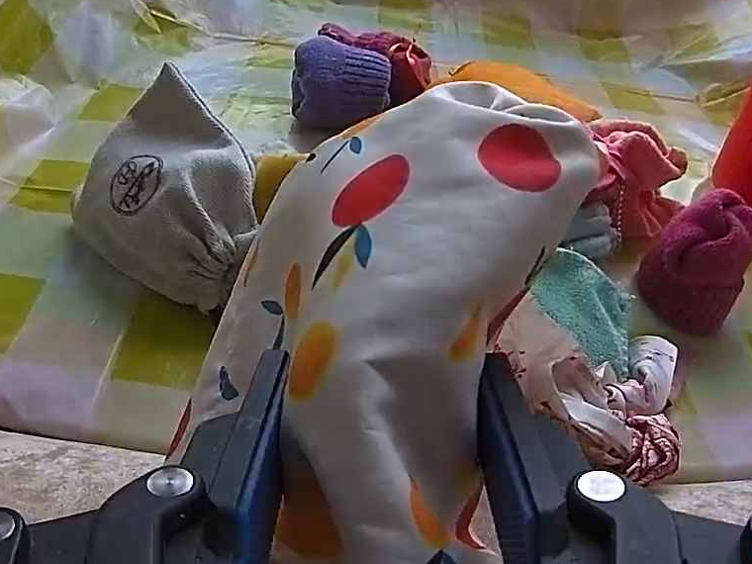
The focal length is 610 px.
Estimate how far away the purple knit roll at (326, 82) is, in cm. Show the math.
Physical size ≈ 6.7 cm
Edge pixels: (292, 79), (389, 90)
Size in pixels = √((389 - 292)² + (90 - 79)²) = 98 px
Distance from the camera = focal length × physical size / size in pixels = 610 × 6.7 / 98 = 41.7 cm
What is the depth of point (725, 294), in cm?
29.2
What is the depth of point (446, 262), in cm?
10.3
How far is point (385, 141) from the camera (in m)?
0.12
